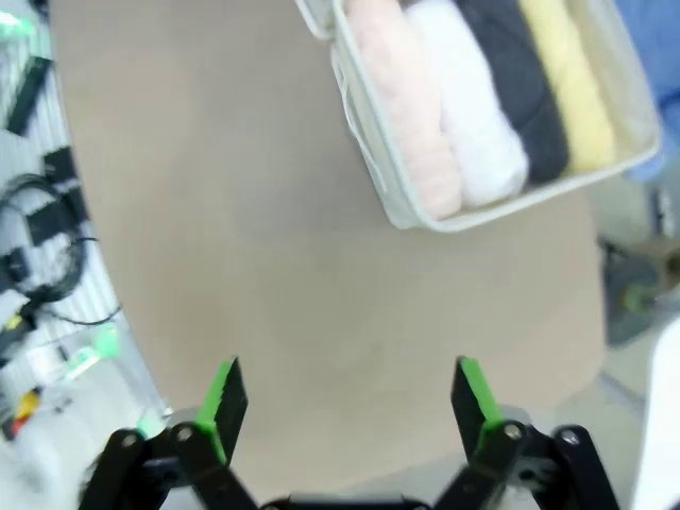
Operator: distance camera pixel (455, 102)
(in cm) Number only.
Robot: 32.5
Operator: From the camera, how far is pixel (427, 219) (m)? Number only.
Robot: 0.280
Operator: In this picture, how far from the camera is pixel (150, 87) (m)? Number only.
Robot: 0.376
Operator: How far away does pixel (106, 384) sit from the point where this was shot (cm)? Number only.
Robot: 52.0
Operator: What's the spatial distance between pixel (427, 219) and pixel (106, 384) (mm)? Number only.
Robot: 550
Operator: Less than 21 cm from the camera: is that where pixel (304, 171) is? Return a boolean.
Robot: False
